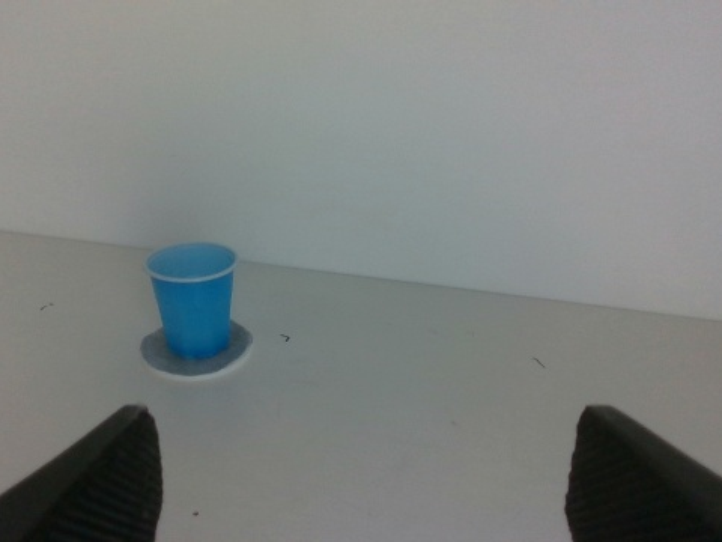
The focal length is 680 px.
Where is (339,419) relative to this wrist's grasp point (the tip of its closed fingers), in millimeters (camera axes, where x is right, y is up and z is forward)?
(-17, -74, 363)

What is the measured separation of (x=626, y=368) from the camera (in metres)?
0.561

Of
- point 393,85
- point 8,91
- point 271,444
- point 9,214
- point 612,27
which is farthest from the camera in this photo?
point 9,214

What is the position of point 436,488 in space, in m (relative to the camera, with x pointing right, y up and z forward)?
(0.047, -0.135, 0.427)

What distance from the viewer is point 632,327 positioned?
62.2 cm

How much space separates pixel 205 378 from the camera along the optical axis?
20.34 inches

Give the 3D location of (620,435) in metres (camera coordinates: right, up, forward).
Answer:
(0.038, -0.024, 0.103)

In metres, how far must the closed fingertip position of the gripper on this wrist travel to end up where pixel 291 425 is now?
0.367

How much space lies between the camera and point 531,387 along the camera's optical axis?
0.530m

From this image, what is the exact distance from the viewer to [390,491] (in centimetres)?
42.2

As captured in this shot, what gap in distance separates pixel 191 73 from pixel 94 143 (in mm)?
137

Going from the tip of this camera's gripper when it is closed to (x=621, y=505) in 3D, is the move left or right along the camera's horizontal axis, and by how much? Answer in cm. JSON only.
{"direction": "right", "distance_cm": 3.6}

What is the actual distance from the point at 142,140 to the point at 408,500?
1.475 feet

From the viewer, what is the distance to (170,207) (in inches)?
27.73

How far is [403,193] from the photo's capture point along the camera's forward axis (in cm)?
64.9

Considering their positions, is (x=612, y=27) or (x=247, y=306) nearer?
(x=612, y=27)

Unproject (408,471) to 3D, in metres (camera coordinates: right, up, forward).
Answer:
(0.030, -0.129, 0.439)

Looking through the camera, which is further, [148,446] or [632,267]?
[632,267]

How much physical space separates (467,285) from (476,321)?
0.068m

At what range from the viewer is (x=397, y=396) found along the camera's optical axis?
510 millimetres

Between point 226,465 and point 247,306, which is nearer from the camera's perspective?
point 226,465

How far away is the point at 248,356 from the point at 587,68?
362 millimetres

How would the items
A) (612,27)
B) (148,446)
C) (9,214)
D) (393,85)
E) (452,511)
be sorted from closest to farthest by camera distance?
(148,446) → (452,511) → (612,27) → (393,85) → (9,214)

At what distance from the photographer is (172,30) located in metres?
0.621

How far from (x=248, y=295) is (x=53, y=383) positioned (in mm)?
196

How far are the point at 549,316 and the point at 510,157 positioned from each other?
15.0 centimetres

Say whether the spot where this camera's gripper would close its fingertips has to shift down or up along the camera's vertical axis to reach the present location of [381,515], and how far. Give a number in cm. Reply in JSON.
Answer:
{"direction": "down", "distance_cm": 11.3}
